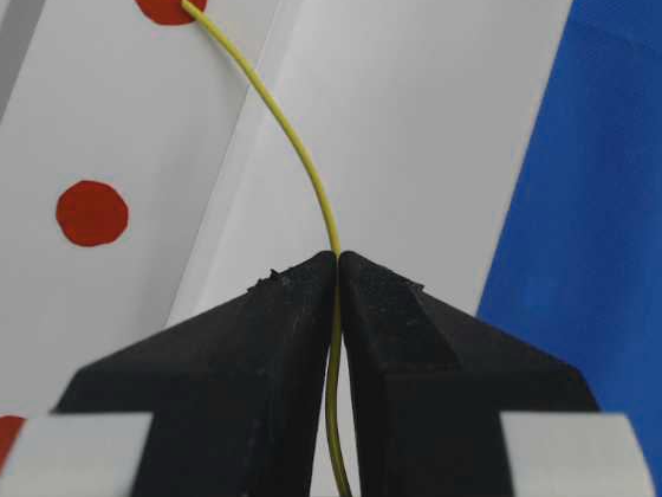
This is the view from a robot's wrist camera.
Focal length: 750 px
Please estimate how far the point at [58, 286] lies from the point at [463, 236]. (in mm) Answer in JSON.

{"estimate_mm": 114}

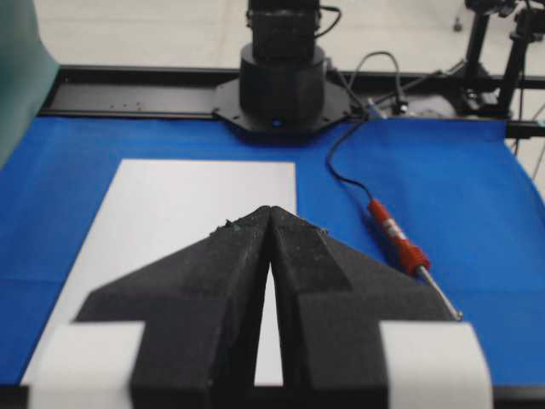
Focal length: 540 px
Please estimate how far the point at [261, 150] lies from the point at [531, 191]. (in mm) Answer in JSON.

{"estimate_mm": 310}

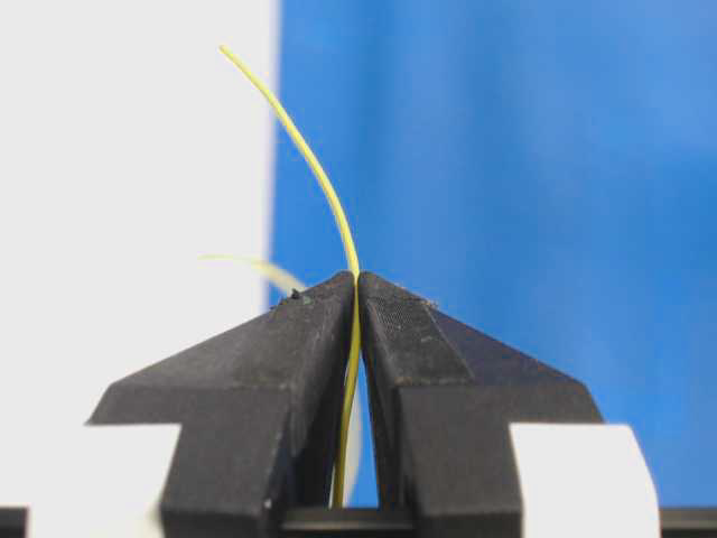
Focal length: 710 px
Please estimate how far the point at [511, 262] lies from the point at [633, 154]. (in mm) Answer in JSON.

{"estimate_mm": 76}

